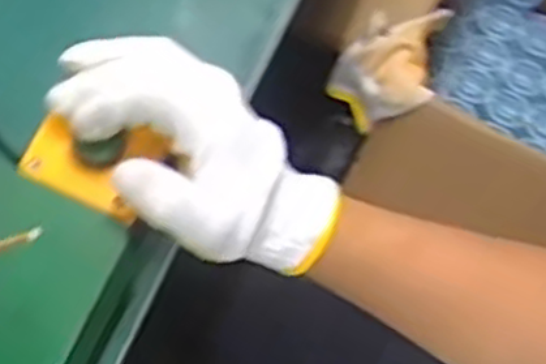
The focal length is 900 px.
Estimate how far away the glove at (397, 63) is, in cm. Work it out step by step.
Edge pixels: (453, 11), (356, 127)
True size ~ 15.6 cm
Apparent size = sqrt((453 - 356)**2 + (127 - 11)**2) = 151 px
Distance = focal length * true size / apparent size = 900 * 15.6 / 151 = 93.0 cm
